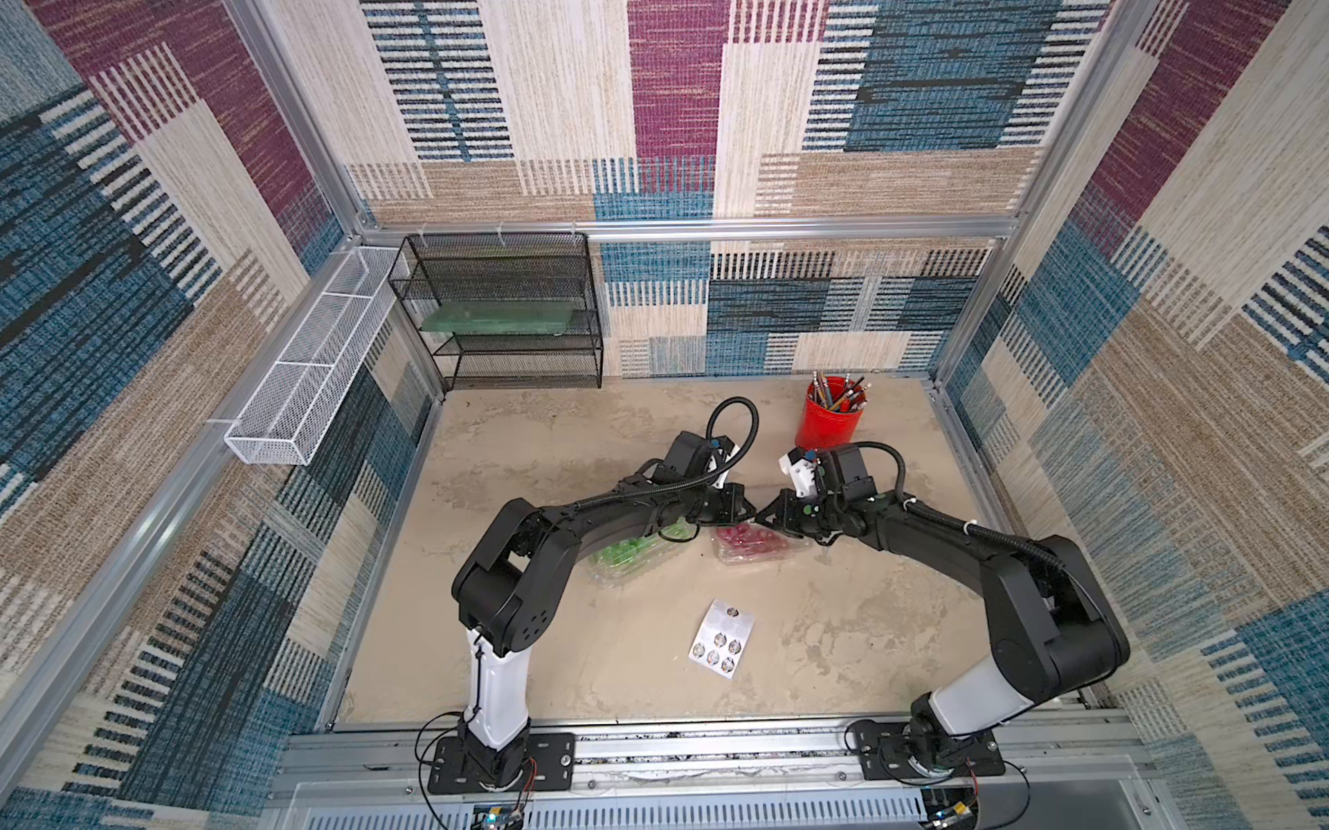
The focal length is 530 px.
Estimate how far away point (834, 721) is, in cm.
79.9
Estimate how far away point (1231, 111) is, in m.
0.612
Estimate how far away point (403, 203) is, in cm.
92.4
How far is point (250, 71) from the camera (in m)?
0.724
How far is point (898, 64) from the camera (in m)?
0.773
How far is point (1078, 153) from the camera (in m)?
0.845
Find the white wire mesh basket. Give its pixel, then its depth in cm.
(279, 429), 70.4 cm
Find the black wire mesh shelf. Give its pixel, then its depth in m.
(522, 312), 0.999 m
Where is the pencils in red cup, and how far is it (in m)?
(853, 398), 0.985 m
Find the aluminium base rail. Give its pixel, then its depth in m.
(761, 777), 0.741 m
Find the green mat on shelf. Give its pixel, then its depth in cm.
(457, 317), 99.3 cm
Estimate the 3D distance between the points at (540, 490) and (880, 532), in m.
0.648
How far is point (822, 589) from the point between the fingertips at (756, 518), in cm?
16.7
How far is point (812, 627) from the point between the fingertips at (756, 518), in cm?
20.0
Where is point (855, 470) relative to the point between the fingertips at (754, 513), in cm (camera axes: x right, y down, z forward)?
11.8, -8.6, -16.1
